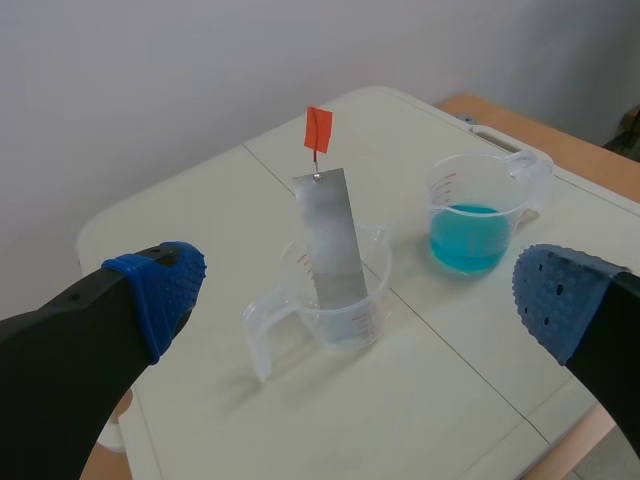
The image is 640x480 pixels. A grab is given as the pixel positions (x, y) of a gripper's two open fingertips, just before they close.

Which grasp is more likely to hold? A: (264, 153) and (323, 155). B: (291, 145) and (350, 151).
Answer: B

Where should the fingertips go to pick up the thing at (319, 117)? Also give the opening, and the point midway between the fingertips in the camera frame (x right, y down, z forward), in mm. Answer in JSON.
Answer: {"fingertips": [[295, 154], [346, 137]], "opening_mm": 45, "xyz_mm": [-2, -84, 323]}

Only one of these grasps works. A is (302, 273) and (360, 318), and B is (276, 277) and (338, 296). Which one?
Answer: B

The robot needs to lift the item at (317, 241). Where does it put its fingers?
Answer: [[276, 271], [367, 255]]

